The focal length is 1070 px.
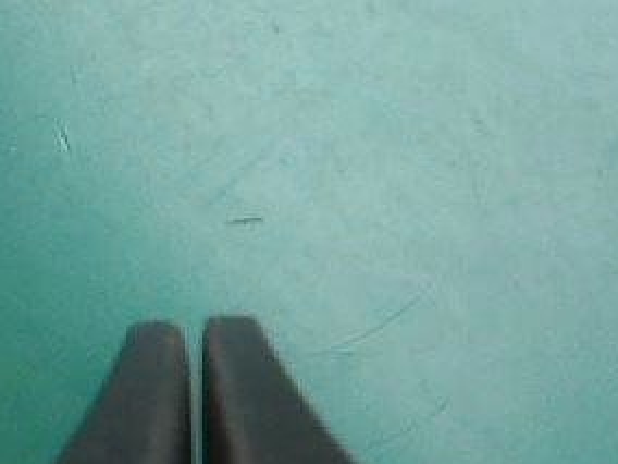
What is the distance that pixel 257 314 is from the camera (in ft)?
0.89

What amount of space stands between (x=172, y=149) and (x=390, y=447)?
0.294ft

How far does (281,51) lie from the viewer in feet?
0.91

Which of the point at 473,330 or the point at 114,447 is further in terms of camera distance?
the point at 473,330

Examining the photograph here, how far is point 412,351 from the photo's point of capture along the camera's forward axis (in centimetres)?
27.2

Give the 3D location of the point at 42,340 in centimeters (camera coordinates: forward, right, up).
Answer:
(26.4, -6.6, -2.7)

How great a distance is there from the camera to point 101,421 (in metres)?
0.09

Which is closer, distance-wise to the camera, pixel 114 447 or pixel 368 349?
pixel 114 447

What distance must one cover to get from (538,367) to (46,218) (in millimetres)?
126

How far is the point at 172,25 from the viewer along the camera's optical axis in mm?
274

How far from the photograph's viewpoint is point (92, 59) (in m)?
0.27

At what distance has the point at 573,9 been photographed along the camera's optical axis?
0.28 metres

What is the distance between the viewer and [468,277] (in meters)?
0.28

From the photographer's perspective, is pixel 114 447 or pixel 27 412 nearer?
pixel 114 447

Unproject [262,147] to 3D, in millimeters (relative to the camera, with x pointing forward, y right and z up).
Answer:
(273, -12, 22)

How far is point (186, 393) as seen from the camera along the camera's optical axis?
0.10 meters

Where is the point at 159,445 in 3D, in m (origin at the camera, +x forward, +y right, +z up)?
(0.090, -0.012, -0.018)

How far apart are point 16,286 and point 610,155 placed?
0.15 meters

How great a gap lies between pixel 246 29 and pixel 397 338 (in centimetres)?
8.6

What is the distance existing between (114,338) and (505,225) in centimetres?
10.1

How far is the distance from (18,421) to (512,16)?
0.528 feet
